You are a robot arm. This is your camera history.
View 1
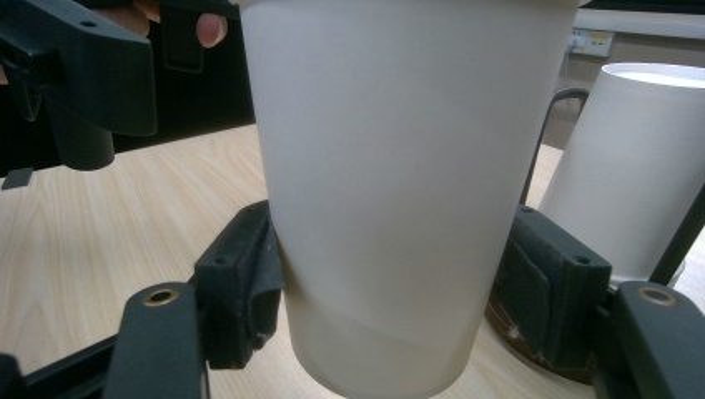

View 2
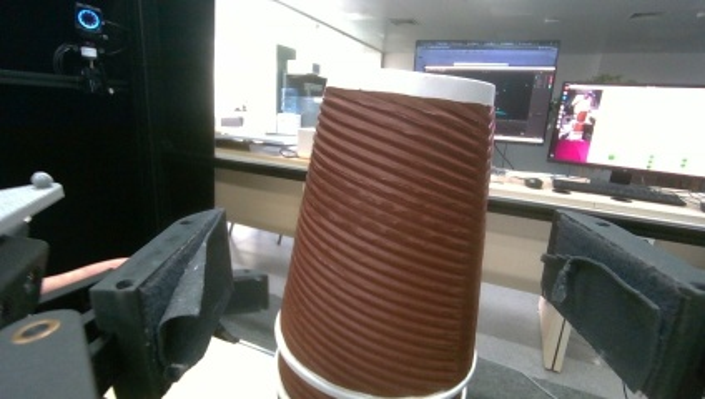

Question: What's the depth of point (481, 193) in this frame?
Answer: 12.3 cm.

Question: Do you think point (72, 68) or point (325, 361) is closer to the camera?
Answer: Point (325, 361).

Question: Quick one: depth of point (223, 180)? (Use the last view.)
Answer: 197.3 cm.

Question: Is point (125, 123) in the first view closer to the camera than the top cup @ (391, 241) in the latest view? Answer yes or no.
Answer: Yes.

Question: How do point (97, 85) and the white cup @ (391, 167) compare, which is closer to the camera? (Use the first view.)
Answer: The white cup @ (391, 167).

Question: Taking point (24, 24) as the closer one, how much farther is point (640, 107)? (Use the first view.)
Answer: 6.9 cm.

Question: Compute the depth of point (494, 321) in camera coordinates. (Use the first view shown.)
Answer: 21.5 cm.

